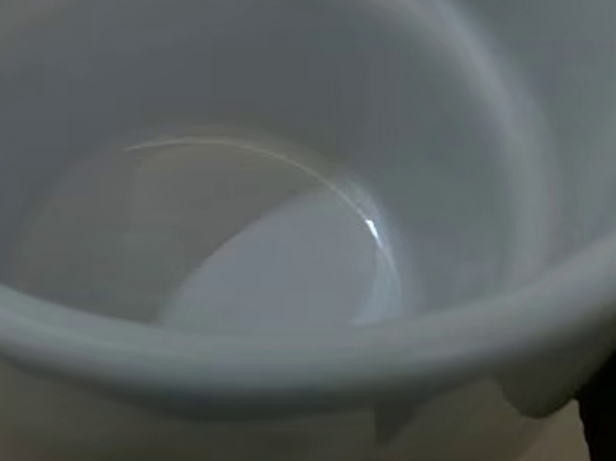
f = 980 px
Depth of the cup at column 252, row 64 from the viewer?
~4.8 in

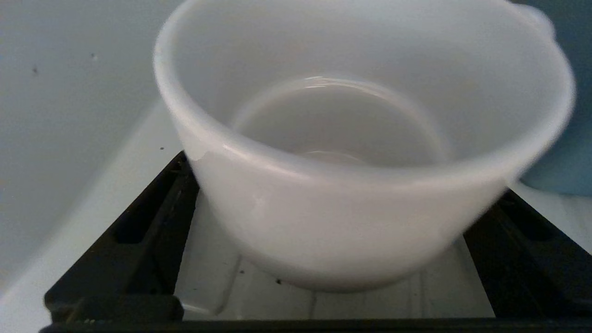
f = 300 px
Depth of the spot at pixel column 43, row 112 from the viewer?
~5.7 in

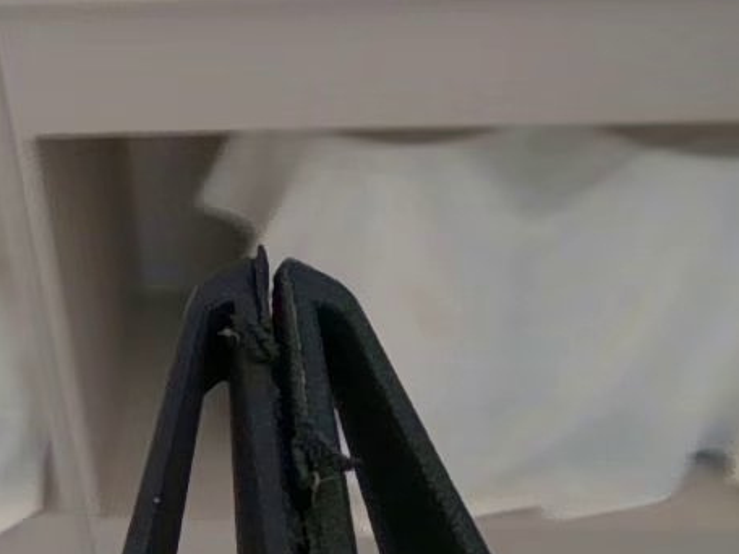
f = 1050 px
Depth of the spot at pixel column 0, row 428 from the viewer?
~35.1 in

